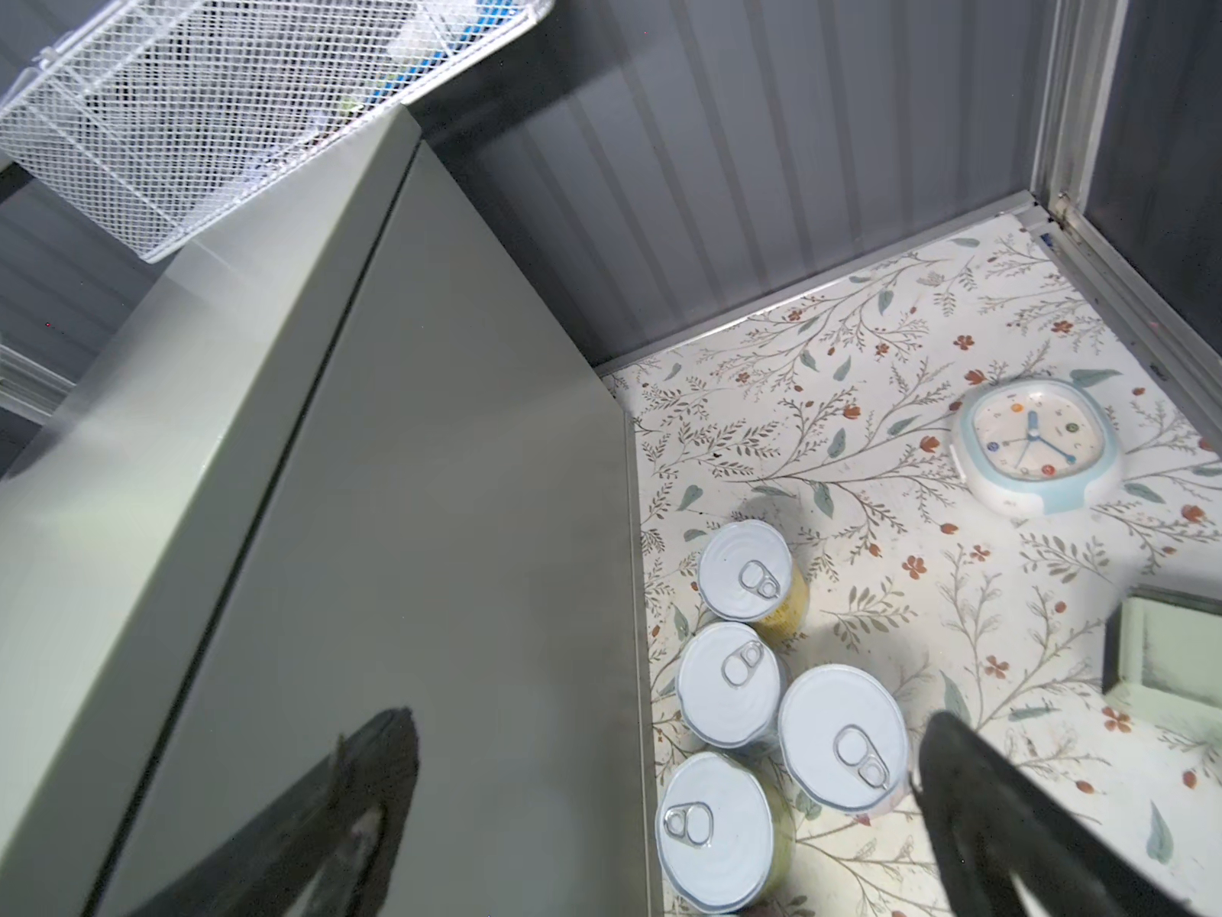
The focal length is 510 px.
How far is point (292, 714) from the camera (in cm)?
17.0
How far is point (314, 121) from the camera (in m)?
0.392
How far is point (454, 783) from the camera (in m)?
0.226
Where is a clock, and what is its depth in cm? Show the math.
Pixel: (1037, 447)
Edges: (1020, 380), (1050, 513)
Span in the image = sqrt((1050 - 1020)**2 + (513 - 380)**2) = 136 px
Physical span ~ 10.2 cm
Distance = focal length * physical span / span in the image = 510 * 10.2 / 136 = 38.2 cm
